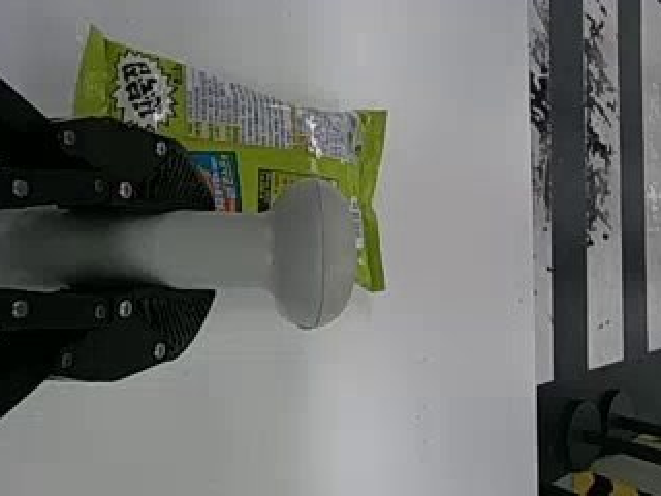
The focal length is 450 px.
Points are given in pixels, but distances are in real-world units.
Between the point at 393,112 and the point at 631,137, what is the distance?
2.686 metres

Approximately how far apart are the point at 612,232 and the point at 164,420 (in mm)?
2601

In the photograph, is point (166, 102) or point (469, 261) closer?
point (166, 102)

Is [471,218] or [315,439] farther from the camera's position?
[471,218]

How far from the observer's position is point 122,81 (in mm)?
290

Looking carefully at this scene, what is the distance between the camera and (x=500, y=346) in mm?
549

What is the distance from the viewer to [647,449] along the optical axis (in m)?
1.804

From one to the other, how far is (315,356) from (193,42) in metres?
0.276

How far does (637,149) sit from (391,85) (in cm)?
275.0

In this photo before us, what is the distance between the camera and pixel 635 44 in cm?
255.9

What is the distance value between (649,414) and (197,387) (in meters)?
3.117

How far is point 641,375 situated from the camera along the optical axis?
8.222 ft

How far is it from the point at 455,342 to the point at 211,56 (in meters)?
0.379

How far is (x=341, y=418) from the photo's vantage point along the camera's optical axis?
416 mm

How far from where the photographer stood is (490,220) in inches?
21.41

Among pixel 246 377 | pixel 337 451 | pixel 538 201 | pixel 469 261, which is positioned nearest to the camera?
pixel 246 377

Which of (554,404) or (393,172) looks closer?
(393,172)

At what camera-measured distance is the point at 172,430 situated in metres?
0.332

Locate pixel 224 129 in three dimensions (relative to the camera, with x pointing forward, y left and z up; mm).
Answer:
(312, 72, 82)

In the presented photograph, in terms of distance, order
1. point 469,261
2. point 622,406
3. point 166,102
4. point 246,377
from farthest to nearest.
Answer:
point 622,406 → point 469,261 → point 246,377 → point 166,102

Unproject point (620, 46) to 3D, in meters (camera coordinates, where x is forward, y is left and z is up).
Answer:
(2.451, -1.662, 1.156)

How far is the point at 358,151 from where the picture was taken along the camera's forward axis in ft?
1.245

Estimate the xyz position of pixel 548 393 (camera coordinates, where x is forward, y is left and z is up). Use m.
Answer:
(1.953, -0.978, -0.654)
